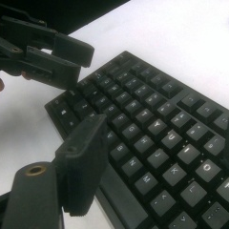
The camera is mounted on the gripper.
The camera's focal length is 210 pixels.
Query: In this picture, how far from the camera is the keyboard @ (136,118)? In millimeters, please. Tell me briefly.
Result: Seen from the camera, the keyboard @ (136,118) lies at a depth of 191 mm.
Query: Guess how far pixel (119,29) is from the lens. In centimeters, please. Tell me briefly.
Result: The distance from the camera to pixel (119,29) is 37.3 cm.
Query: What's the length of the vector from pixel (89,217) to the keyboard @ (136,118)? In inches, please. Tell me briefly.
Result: The distance from pixel (89,217) to the keyboard @ (136,118) is 3.6 in.
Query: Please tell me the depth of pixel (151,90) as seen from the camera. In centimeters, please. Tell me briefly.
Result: The depth of pixel (151,90) is 21.0 cm.
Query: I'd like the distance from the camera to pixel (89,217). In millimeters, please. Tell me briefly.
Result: The depth of pixel (89,217) is 169 mm.
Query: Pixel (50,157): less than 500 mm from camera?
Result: yes
